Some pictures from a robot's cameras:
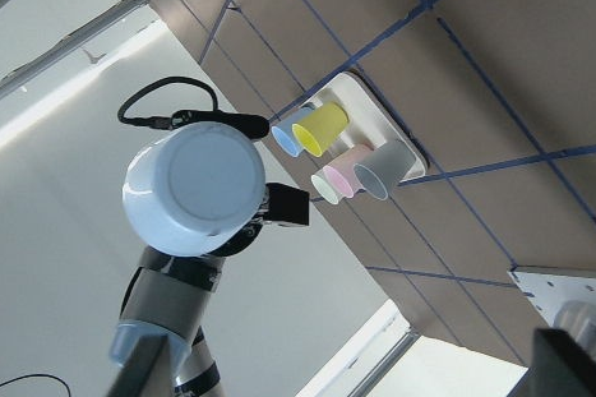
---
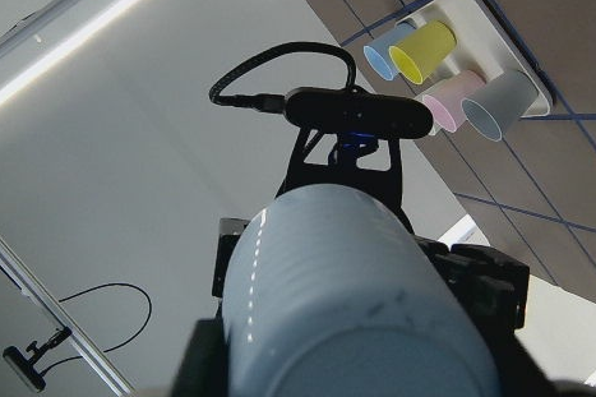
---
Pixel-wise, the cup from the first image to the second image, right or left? Right
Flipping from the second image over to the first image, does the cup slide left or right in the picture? Left
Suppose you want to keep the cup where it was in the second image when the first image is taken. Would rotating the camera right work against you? Yes
